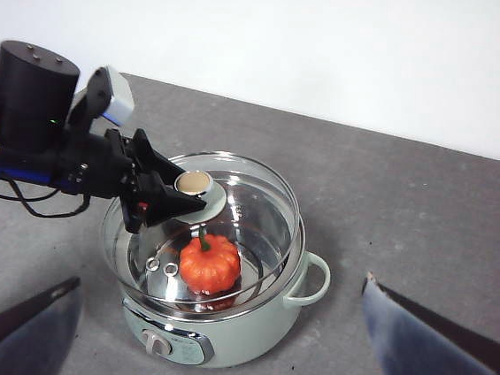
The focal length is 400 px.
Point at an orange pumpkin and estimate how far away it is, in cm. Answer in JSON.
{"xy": [209, 263], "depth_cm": 50.8}
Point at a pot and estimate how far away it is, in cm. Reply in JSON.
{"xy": [235, 340], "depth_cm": 44.7}
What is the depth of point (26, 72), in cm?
30.9
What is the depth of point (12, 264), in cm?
65.7
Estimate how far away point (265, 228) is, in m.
0.58
